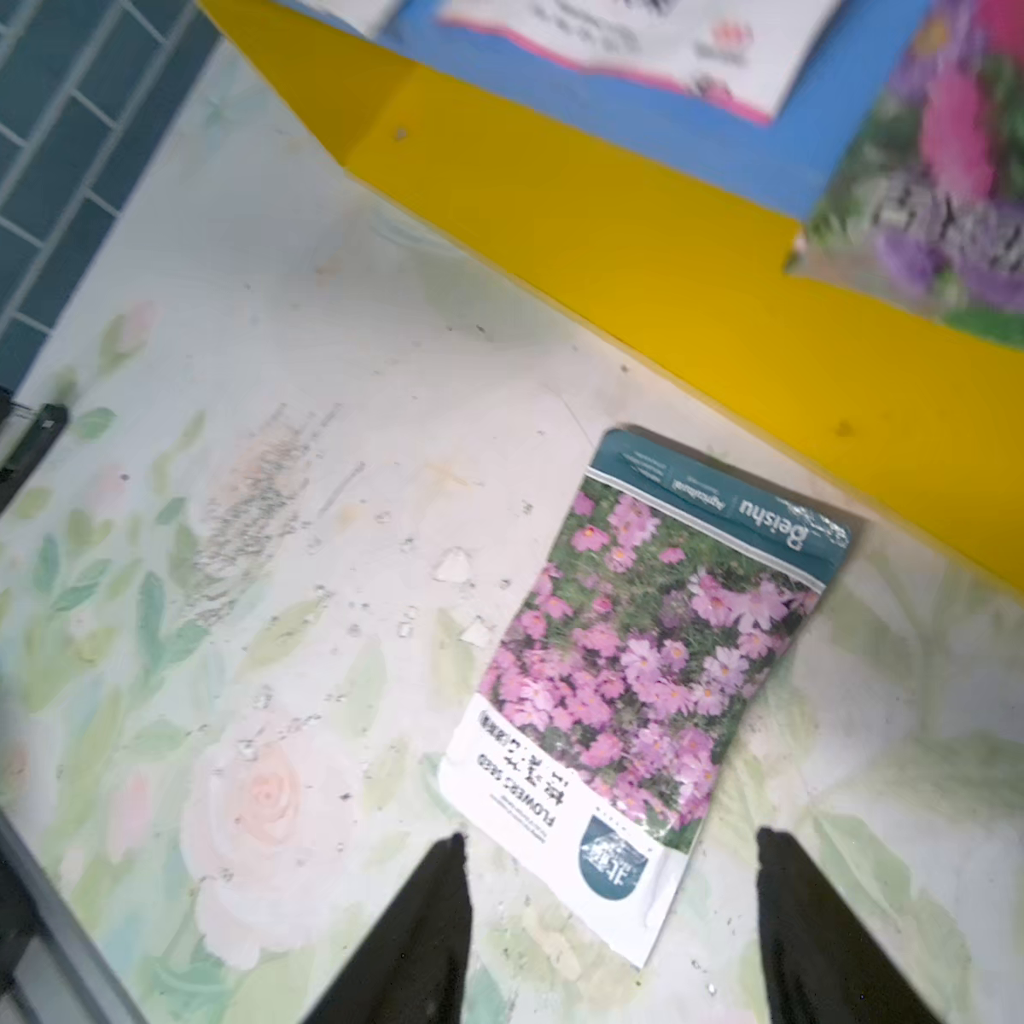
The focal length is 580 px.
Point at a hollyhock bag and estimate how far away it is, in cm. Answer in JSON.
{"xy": [688, 570], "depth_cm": 24.0}
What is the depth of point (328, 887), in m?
0.264
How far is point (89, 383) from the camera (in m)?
0.452
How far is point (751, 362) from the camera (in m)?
0.252
